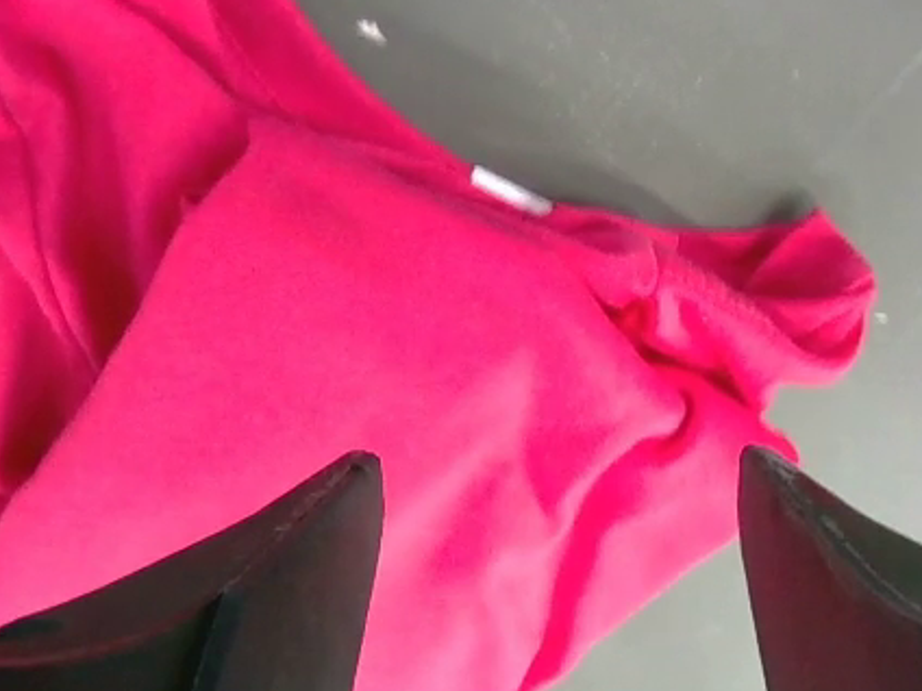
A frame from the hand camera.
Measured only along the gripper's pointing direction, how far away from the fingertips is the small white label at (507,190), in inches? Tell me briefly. Roughly 3.5 inches.
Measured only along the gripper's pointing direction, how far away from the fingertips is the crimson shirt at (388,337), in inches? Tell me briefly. Roughly 1.6 inches.
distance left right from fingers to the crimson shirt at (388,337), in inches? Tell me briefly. Looks like 1.4 inches left.
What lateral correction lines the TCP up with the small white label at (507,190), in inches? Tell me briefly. About 0.5 inches left, I think.
